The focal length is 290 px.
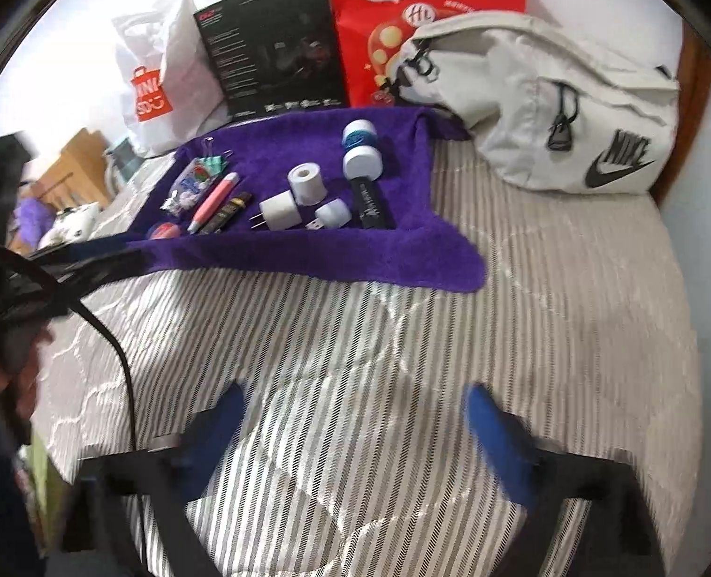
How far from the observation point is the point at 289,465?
0.157 meters

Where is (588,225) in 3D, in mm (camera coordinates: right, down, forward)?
(242, -70, 224)

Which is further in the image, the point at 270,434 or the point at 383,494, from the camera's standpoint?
the point at 270,434

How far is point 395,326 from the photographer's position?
0.200 m

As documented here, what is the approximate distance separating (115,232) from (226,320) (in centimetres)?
32.5

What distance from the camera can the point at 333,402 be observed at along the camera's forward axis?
0.583 feet

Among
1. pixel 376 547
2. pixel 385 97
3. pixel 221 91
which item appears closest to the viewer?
pixel 376 547

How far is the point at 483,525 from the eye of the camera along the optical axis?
12.1 centimetres

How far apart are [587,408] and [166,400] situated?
0.327m

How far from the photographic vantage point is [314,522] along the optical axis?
5.35 inches

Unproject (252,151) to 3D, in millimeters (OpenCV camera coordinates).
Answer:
(-137, -186, 340)

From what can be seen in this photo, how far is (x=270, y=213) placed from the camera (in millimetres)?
236

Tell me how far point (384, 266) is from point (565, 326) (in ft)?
0.493

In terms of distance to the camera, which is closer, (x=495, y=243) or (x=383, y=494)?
(x=383, y=494)

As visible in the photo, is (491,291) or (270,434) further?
(491,291)

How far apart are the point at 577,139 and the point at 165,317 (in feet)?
1.374

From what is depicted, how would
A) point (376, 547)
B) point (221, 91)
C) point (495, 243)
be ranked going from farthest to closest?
point (221, 91) > point (495, 243) > point (376, 547)

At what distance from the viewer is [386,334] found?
0.198 m

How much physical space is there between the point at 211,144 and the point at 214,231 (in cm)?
18.9

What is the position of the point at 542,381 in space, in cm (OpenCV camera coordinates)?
(13.0, 6.3, 16.2)

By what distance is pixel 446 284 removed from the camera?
20.2cm

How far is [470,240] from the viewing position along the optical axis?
0.229 metres

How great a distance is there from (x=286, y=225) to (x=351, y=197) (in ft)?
0.216
